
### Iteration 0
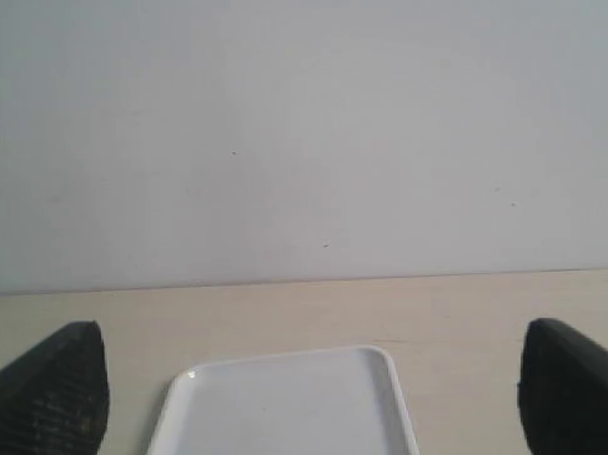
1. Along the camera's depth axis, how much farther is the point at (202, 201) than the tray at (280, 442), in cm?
Around 22.9 centimeters.
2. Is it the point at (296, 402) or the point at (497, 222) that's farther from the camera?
The point at (497, 222).

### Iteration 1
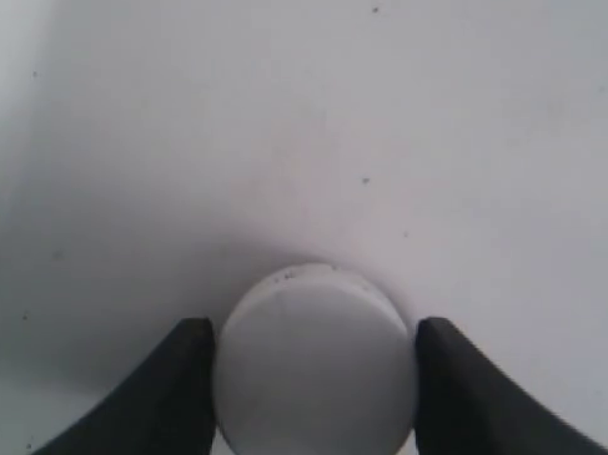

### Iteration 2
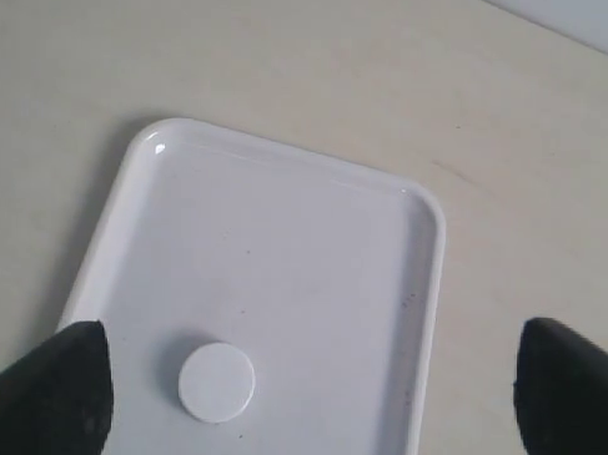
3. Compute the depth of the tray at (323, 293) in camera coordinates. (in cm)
Around 35.0 centimeters.
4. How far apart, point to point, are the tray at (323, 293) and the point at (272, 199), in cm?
Around 6.3 centimeters.
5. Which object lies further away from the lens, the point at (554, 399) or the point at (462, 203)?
The point at (462, 203).
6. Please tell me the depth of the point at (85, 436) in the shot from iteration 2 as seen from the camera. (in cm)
Around 11.0 centimeters.
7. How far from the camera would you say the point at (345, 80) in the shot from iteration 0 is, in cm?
Around 61.9 centimeters.
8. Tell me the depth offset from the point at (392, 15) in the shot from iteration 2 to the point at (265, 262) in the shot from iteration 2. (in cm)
Around -6.8 centimeters.
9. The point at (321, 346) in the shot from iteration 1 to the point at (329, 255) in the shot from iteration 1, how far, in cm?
Around 2.3 centimeters.
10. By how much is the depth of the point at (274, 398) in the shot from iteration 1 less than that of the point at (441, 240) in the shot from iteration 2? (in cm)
27.7 centimeters.
